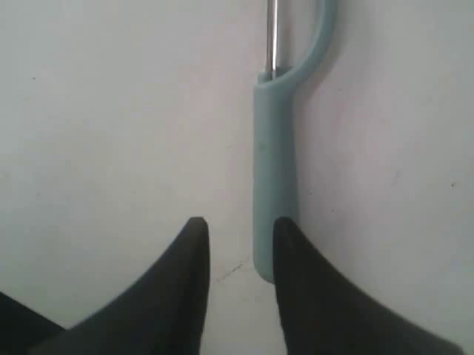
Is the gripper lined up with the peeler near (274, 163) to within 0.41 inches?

no

